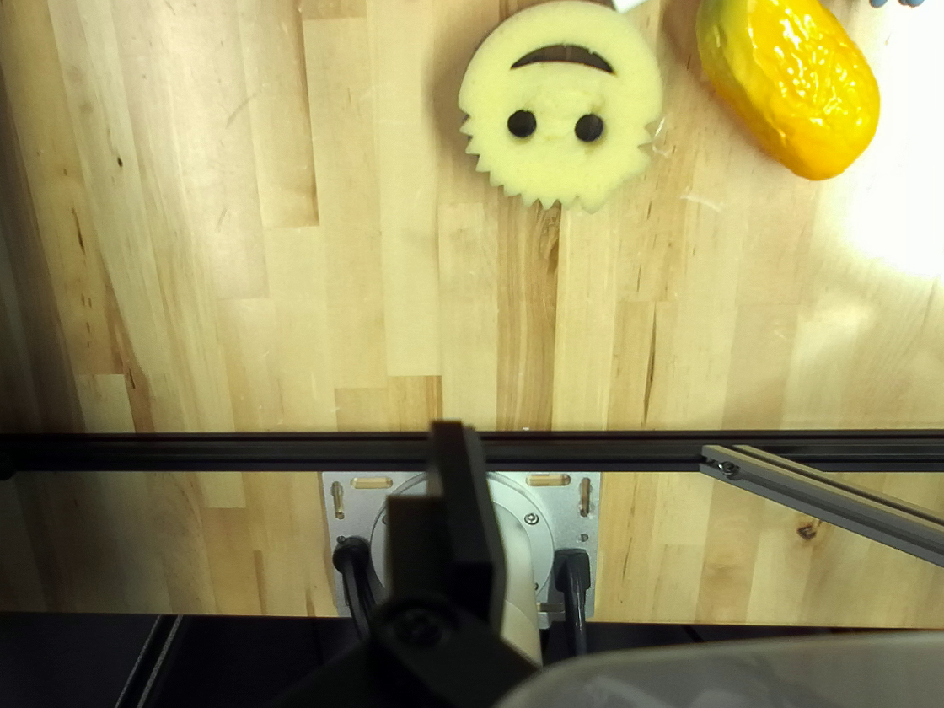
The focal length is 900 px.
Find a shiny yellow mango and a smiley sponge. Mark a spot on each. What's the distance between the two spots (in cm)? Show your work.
Shiny yellow mango: pixel (785, 65), depth ≈ 42.8 cm
Smiley sponge: pixel (560, 77), depth ≈ 45.2 cm
Offset in the image plane ≈ 10.2 cm
Depth offset = 45.2 - 42.8 = 2.4 cm
Distance = √(offset in the image plane² + depth offset²) = √(10.2² + 2.4²) = 10.5 cm
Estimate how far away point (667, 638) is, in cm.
67.5
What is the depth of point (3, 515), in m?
0.667
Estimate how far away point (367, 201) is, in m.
0.527
